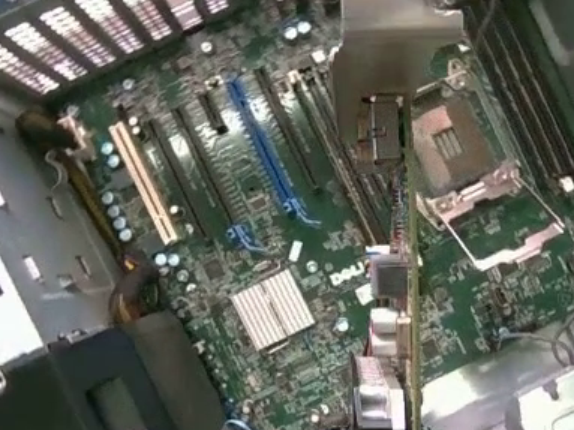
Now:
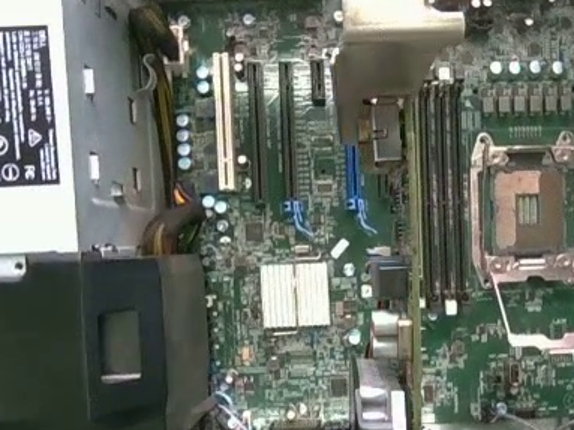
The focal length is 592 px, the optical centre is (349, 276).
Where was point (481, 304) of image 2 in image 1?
[445, 246]
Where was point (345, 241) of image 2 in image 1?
[298, 243]
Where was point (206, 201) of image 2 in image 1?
[158, 260]
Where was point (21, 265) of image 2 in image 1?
[0, 378]
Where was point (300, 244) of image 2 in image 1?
[259, 263]
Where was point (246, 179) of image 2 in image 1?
[186, 225]
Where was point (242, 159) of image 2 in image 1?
[174, 209]
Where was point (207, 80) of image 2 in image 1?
[114, 153]
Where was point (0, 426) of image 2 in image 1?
out of view
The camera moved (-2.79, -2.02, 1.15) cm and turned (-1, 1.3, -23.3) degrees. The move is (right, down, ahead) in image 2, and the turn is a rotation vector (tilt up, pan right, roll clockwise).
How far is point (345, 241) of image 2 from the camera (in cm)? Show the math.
In image 1: (298, 243)
Lens distortion: small
With the camera's turn undone = (298, 243) rotated by (1, -1.3, 23.3) degrees = (304, 213)
Shift in x = 304 - 345 = -41 px
Pixels from centre = 304 - 349 = -45 px
Depth = (focal length * move right - pixels from centre * move ahead) / shift = (592 * (-2.79) - (-45) * 1.15) / (-41) = (-1651.68 - (-51.75)) / (-41) = -1599.93 / (-41) = 39.0 cm
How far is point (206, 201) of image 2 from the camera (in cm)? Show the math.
In image 1: (158, 260)
Lens distortion: small
With the camera's turn undone = (158, 260) rotated by (1, -1.3, 23.3) degrees = (167, 172)
Shift in x = 167 - 206 = -39 px
Pixels from centre = 167 - 349 = -182 px
Depth = (focal length * move right - pixels from centre * move ahead) / shift = (592 * (-2.79) - (-182) * 1.15) / (-39) = (-1651.68 - (-209.3)) / (-39) = -1442.38 / (-39) = 37.0 cm
